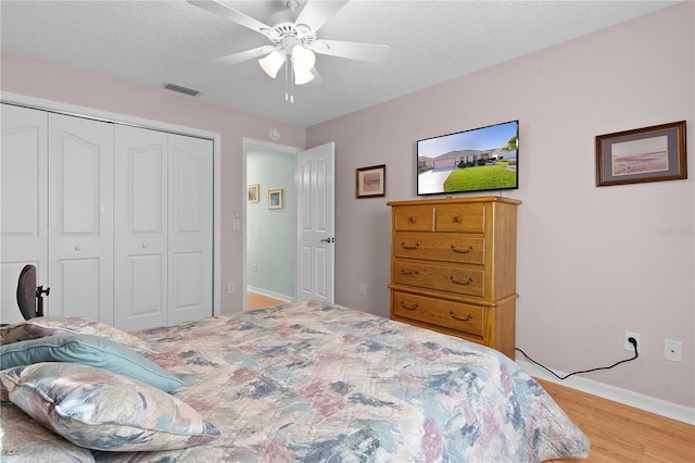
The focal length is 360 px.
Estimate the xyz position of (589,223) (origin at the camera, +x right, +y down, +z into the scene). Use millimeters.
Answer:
(1671, -56, 2520)

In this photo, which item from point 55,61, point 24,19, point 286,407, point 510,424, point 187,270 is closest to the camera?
point 286,407

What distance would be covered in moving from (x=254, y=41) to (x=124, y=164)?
1816 mm

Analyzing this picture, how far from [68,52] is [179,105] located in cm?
102

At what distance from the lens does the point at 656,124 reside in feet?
7.38

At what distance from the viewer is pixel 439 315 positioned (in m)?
2.80

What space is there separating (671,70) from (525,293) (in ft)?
5.57

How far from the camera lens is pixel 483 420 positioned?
1290mm

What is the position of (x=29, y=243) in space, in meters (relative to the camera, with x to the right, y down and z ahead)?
(-2.60, 0.10, 2.98)

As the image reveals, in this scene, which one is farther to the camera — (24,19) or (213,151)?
(213,151)

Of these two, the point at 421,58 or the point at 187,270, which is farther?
the point at 187,270

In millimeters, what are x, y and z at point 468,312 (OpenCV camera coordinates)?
(872, 583, 2623)

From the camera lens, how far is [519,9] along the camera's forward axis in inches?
87.9

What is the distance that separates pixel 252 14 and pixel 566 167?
2374 millimetres

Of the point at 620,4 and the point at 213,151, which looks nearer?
the point at 620,4

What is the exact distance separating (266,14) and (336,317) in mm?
1916

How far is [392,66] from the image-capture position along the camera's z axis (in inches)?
119

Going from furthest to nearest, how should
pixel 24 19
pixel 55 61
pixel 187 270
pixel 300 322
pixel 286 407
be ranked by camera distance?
1. pixel 187 270
2. pixel 55 61
3. pixel 24 19
4. pixel 300 322
5. pixel 286 407

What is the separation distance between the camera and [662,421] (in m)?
2.14

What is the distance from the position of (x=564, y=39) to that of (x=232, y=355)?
9.67 feet

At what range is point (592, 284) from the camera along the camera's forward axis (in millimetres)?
2520

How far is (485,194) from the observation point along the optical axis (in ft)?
9.97

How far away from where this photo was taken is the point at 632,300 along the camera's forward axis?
92.7 inches
